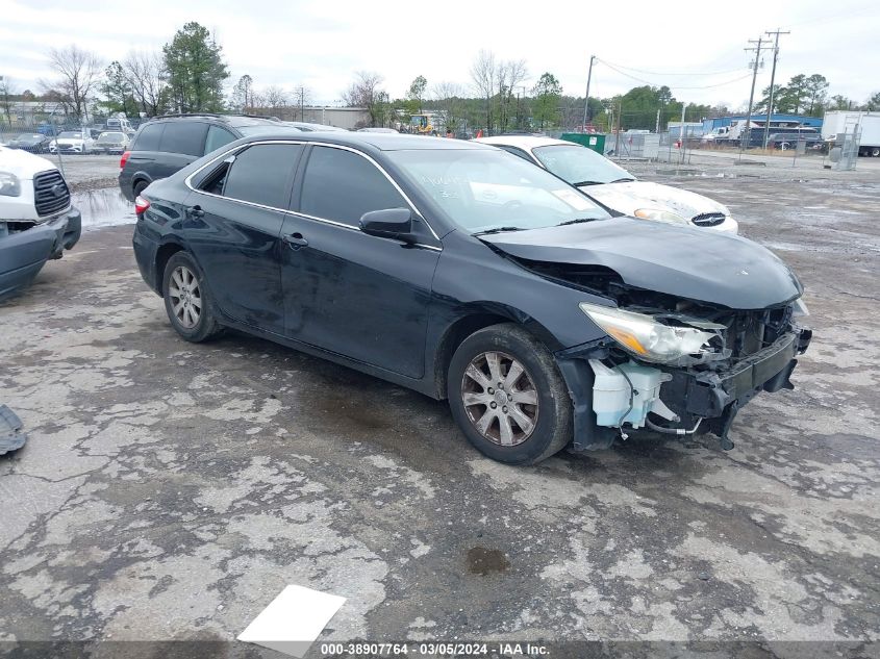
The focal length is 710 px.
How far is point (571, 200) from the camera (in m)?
5.004
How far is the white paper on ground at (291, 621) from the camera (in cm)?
264.5
